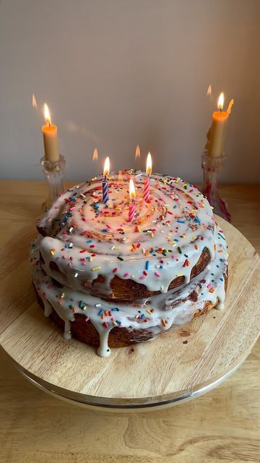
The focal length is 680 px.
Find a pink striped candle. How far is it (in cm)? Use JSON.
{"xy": [147, 178], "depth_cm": 91.9}
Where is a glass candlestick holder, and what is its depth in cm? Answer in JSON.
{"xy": [214, 184], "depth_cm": 113.1}
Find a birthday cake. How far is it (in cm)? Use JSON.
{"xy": [128, 260], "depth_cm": 80.9}
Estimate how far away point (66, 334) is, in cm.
83.8
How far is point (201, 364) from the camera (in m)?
0.802
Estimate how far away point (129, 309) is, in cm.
82.7
